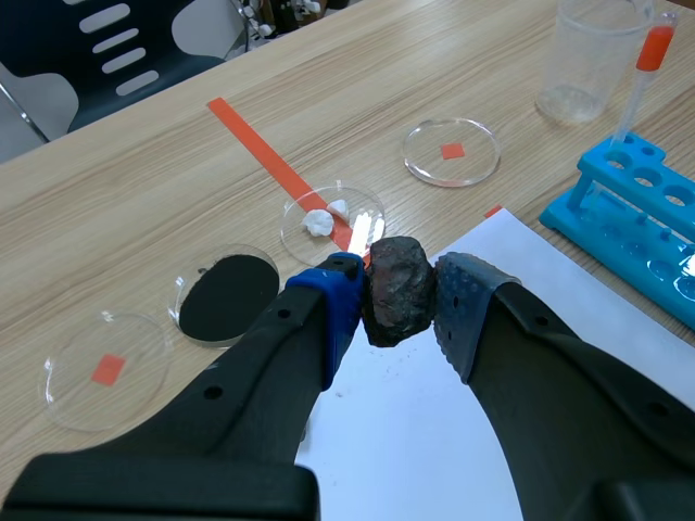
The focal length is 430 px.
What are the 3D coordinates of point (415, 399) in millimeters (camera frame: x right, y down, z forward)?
(42, 86, 279)

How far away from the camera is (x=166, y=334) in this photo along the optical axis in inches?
12.58

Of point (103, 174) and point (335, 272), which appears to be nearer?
point (335, 272)

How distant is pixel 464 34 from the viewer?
52.0 centimetres

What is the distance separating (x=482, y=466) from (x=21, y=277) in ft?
1.28

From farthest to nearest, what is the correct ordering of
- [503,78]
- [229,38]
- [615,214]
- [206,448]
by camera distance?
[229,38] > [503,78] > [615,214] > [206,448]

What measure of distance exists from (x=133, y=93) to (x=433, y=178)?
89.1cm

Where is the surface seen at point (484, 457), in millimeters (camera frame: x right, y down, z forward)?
(81, 115, 257)

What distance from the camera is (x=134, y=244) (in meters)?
0.37

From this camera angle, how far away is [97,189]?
1.352 feet

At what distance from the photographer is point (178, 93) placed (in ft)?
1.61

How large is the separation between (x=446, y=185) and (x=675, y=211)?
0.17m

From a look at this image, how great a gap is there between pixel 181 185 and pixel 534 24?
0.46 metres

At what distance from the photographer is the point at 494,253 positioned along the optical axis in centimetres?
33.7

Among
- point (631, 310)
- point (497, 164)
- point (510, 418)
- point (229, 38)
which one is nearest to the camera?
point (510, 418)

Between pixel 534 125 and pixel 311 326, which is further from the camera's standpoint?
pixel 534 125

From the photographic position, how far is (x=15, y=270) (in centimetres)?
36.3

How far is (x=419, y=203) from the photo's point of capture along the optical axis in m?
0.37

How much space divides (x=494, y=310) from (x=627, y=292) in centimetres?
26.5

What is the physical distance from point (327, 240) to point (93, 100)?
2.876 ft

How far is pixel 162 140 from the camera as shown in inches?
17.59

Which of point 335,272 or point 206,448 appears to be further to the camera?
point 335,272

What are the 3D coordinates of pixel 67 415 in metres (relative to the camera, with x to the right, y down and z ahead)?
(-0.195, 0.101, 0.290)
